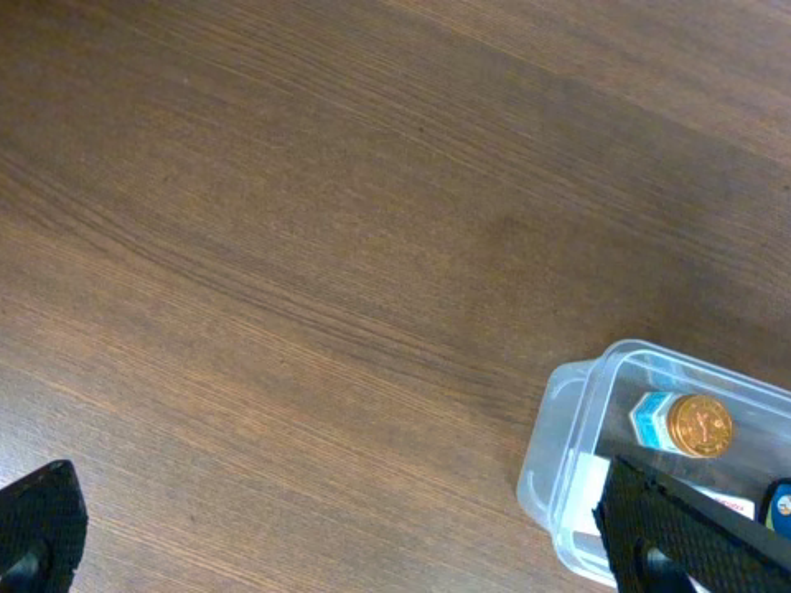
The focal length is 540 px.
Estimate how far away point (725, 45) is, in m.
0.443
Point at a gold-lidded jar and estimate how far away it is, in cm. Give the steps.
Location: (699, 417)
Endpoints: (668, 425), (732, 425)
Size in the image = 732 − 668 = 64 px
Real size ≈ 4.2 cm
Depth = focal length × real size / size in the image = 540 × 4.2 / 64 = 35.4 cm
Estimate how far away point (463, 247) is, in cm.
40.8
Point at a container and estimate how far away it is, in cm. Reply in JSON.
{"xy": [574, 437], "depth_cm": 30.1}
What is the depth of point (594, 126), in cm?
42.7
